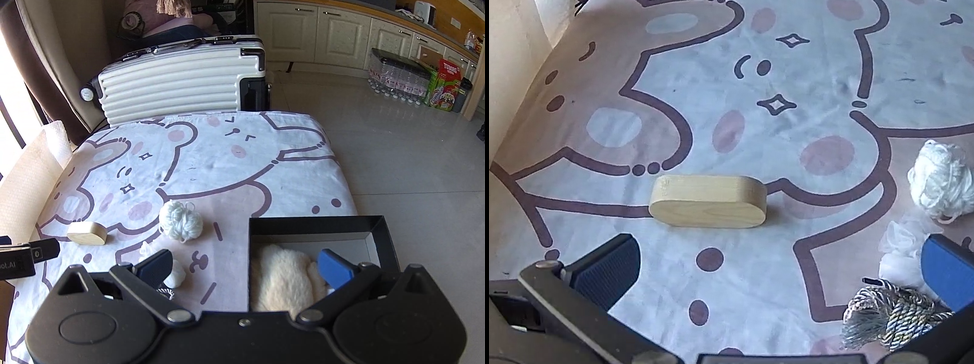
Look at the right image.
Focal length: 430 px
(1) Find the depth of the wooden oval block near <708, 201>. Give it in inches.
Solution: 12.0
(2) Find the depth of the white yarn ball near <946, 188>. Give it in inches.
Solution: 12.2
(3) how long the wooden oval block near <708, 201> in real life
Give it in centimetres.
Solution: 8.9
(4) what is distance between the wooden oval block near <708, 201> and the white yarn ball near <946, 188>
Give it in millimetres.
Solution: 181
